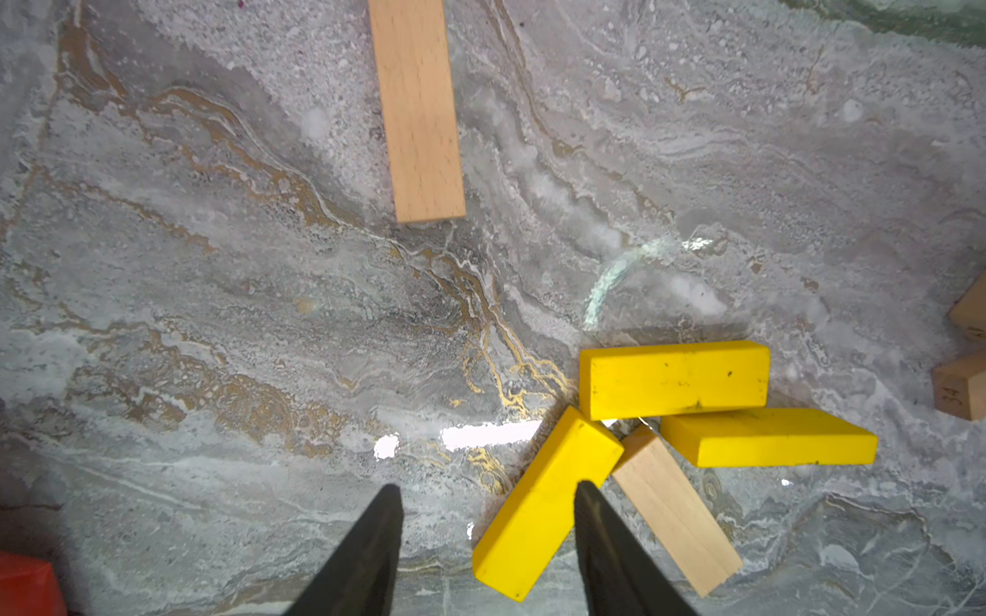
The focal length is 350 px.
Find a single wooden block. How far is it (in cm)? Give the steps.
Pixel: (419, 107)
Opposite edges: (382, 113), (454, 104)
Size in pixels = sqrt((454 - 382)**2 + (113 - 104)**2) = 73 px
True size ~ 2.9 cm
Depth = focal length * true size / size in pixels = 350 * 2.9 / 73 = 13.9 cm
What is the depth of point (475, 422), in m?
0.174
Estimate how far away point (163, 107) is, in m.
0.144
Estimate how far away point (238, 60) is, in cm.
14.4
